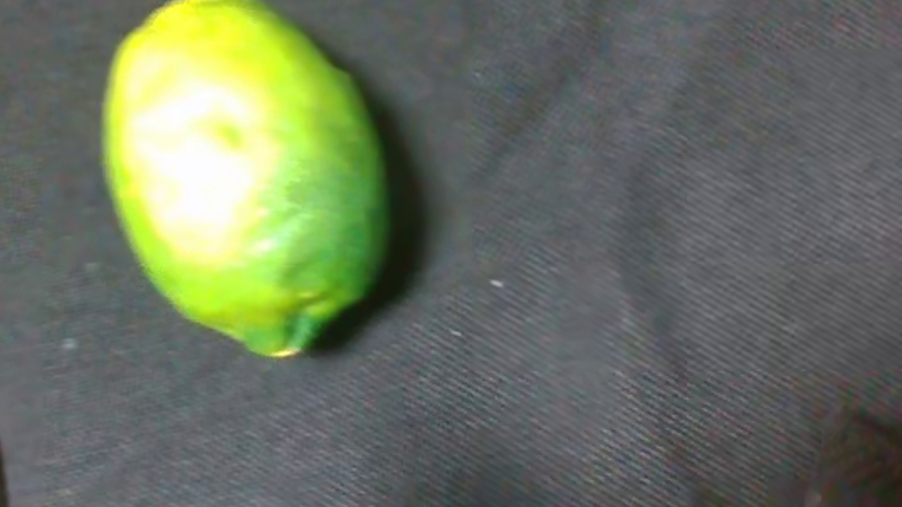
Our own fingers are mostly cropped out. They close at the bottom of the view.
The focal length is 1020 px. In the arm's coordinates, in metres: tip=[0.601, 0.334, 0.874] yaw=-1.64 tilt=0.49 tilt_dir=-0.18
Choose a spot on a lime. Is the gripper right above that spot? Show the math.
Lime: at (242, 160)
Where the gripper would land: (352, 405)
Error right in the image ≈ -0.025 m
Error up in the image ≈ 0.055 m
Image right, in the arm's axes = (cos(yaw), sin(yaw)) = (cos(-1.64), sin(-1.64)) = (-0.069, -0.998)
Image up, in the arm's axes = (-sin(yaw), cos(yaw)) = (0.998, -0.069)
Move = error right * image right + error up * image up = -0.025 * (-0.069, -0.998) + 0.055 * (0.998, -0.069) = (0.057, 0.021) m
New position = tip + move = (0.601, 0.334) + (0.057, 0.021) = (0.658, 0.355) m
Length of the move = sqrt(0.057^2 + 0.021^2) = 0.061 m
Lined up (within 0.02 m)? 0.061 >= 0.02, so no
